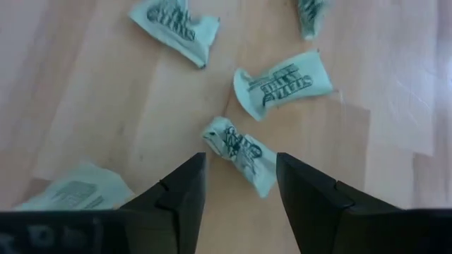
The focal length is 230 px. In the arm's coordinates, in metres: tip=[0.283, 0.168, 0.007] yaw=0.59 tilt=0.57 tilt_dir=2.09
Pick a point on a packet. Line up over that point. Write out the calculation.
Packet: pixel (236, 147)
Where the gripper would land: (243, 165)
Gap right in the image ≈ -0.004 m
Gap up in the image ≈ 0.010 m
Image right, in the arm's axes = (cos(yaw), sin(yaw)) = (cos(0.59), sin(0.59)) = (0.831, 0.556)
Image up, in the arm's axes = (-sin(yaw), cos(yaw)) = (-0.556, 0.831)
Move = gap right × image right + gap up × image up = -0.004 × (0.831, 0.556) + 0.010 × (-0.556, 0.831) = (-0.009, 0.006) m
Target = tip + move = (0.283, 0.168) + (-0.009, 0.006) = (0.274, 0.174) m
Distance to move = √((-0.009)² + 0.006²) = 0.011 m
Lined up already (within 0.02 m)? 0.011 < 0.02, so yes
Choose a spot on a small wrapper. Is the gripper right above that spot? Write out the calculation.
Small wrapper: pixel (295, 80)
Where the gripper would land: (243, 165)
Gap right in the image ≈ 0.032 m
Gap up in the image ≈ 0.050 m
Image right, in the arm's axes = (cos(yaw), sin(yaw)) = (cos(0.59), sin(0.59)) = (0.831, 0.556)
Image up, in the arm's axes = (-sin(yaw), cos(yaw)) = (-0.556, 0.831)
Move = gap right × image right + gap up × image up = 0.032 × (0.831, 0.556) + 0.050 × (-0.556, 0.831) = (-0.001, 0.059) m
Target = tip + move = (0.283, 0.168) + (-0.001, 0.059) = (0.282, 0.227) m
Distance to move = √((-0.001)² + 0.059²) = 0.059 m
Lined up (within 0.02 m)? 0.059 ≥ 0.02, so no
